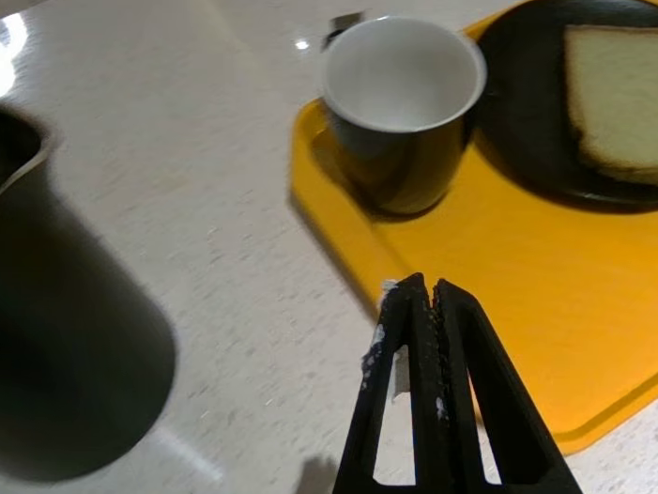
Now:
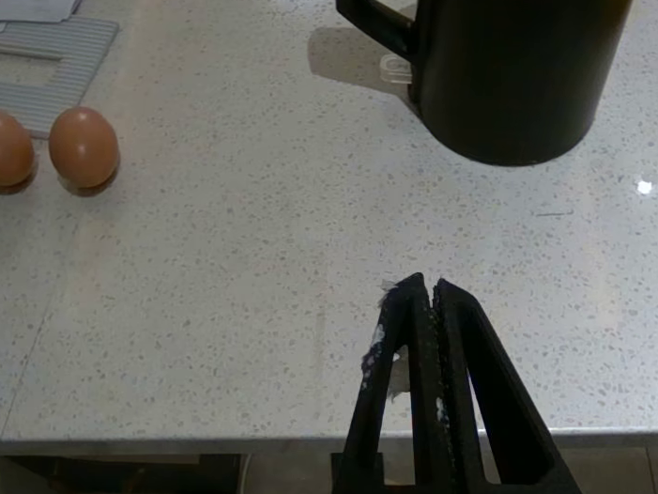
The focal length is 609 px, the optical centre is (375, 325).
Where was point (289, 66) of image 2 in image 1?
out of view
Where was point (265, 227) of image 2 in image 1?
out of view
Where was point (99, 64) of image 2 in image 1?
out of view
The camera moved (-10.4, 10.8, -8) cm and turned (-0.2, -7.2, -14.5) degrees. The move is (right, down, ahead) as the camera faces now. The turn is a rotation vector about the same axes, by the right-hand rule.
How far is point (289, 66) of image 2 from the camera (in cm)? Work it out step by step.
Same point in image 1: out of view, so can't triangulate
Depth by eye ≈ 47.4 cm
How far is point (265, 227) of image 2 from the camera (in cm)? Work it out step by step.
Same point in image 1: out of view, so can't triangulate
Depth by eye ≈ 40.9 cm
